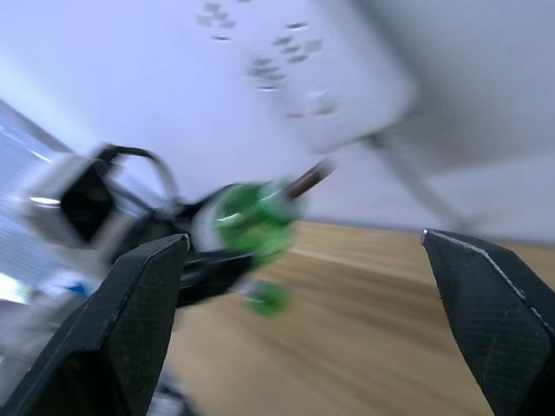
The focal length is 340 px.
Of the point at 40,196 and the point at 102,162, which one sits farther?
the point at 102,162

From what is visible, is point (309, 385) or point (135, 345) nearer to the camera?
point (135, 345)

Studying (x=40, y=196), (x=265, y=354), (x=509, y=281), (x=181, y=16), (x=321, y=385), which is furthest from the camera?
(x=265, y=354)

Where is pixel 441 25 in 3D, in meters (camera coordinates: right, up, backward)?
(0.082, 0.092, -0.167)

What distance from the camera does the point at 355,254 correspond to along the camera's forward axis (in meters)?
0.401

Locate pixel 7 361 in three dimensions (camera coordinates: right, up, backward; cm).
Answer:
(-19.8, -11.2, -24.4)

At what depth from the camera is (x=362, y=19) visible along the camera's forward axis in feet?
0.517

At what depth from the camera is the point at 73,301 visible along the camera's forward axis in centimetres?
23.7

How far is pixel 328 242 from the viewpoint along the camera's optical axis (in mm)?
450

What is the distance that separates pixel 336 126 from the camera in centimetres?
21.0

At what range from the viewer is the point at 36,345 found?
244 mm

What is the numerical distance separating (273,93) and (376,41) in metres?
0.075

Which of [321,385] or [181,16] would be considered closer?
[181,16]

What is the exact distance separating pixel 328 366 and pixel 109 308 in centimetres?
31.4

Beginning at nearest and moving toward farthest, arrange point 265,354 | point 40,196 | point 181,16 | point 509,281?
point 509,281 < point 40,196 < point 181,16 < point 265,354

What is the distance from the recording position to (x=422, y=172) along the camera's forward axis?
0.884 feet

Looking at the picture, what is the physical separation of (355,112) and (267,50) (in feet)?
0.202

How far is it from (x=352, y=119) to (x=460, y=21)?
7.0 centimetres

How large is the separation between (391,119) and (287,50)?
2.70 inches

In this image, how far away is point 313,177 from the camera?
0.480ft

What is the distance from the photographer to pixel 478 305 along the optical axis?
76 mm

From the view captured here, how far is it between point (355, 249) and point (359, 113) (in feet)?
0.789

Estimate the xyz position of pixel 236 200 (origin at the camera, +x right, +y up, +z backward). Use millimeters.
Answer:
(-21, 4, -173)
